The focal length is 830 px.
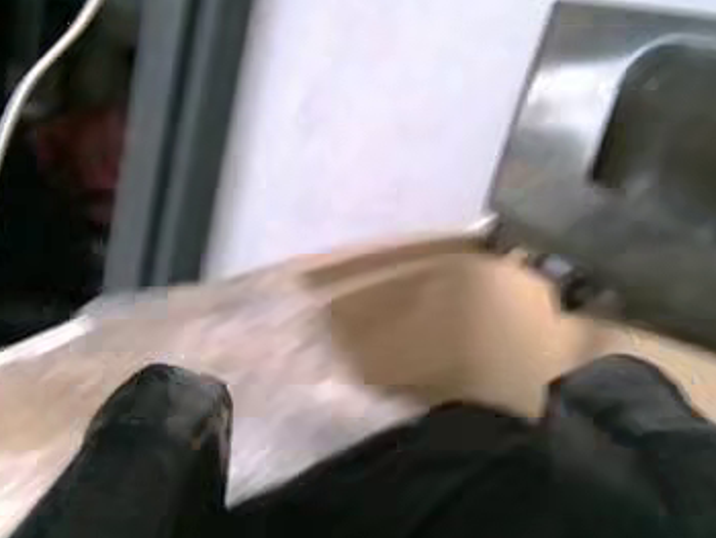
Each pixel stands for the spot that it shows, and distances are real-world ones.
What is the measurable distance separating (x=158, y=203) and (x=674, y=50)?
46.6 centimetres

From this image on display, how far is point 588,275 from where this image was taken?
0.520 m

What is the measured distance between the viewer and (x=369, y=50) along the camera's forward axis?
0.706 meters

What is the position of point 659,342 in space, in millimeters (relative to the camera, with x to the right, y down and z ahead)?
(178, 44, 494)

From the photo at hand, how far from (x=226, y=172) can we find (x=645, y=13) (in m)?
0.399

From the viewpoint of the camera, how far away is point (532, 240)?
547 mm

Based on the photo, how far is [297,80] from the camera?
29.33 inches

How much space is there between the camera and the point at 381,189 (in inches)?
27.85

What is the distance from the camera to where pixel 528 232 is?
21.65 inches

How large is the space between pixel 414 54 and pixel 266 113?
0.504ft

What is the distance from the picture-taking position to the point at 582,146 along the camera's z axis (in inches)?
20.99

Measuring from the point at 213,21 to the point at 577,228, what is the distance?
388 mm

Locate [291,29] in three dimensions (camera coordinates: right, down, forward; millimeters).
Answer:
(-59, -207, 741)

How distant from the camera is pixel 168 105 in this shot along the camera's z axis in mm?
762

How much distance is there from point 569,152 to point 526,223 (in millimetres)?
52

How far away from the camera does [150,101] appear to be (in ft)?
2.513

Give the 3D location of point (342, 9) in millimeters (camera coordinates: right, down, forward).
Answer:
(-14, -216, 715)
